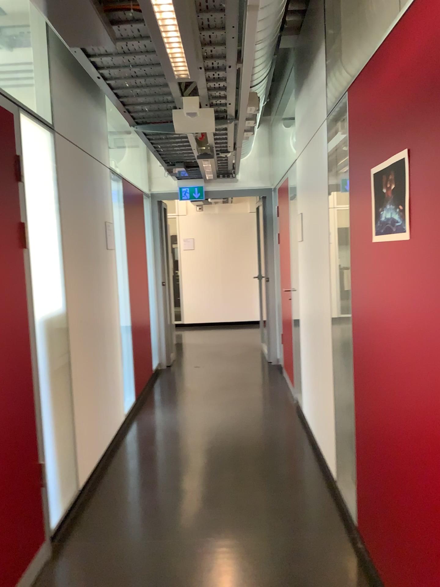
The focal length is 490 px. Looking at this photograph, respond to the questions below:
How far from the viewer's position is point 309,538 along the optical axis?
244 centimetres

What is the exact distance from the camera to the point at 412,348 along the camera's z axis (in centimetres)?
151

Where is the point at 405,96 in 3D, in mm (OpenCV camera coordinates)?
(560, -592, 1487)

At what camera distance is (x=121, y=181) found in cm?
436

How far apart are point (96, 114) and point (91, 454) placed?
2.36 meters

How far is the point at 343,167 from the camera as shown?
240 cm

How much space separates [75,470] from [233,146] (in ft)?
9.81

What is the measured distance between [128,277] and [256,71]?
7.69 ft

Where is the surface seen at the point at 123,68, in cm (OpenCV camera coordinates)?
(-46, -106, 233)

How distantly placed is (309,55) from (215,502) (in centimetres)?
283

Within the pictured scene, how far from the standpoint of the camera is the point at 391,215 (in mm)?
1656

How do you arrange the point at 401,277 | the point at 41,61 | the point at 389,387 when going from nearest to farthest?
the point at 401,277
the point at 389,387
the point at 41,61

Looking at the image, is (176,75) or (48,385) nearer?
(176,75)

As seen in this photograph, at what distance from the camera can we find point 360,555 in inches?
88.9

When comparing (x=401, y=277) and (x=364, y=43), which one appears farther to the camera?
(x=364, y=43)

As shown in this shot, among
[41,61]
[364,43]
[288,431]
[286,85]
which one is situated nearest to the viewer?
[364,43]

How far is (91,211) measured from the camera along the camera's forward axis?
11.1 feet

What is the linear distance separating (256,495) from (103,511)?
0.88 m

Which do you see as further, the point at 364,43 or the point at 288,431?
the point at 288,431

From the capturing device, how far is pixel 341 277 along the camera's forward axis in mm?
2623

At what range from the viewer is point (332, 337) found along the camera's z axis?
2.78 meters

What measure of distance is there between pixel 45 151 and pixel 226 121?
1.30m

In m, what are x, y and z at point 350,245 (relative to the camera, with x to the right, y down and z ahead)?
(0.61, -0.22, 2.29)
